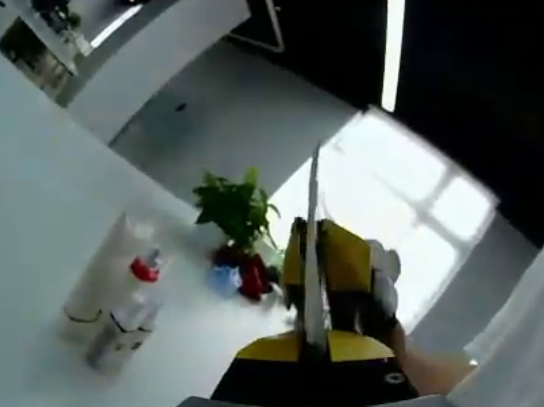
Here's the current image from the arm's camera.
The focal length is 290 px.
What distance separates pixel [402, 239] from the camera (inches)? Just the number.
89.0

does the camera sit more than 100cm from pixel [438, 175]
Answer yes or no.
yes

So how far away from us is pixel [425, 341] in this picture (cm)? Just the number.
188.6

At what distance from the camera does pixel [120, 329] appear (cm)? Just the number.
24.7

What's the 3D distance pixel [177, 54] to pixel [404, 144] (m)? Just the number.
2.478

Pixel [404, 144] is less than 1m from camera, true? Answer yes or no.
no

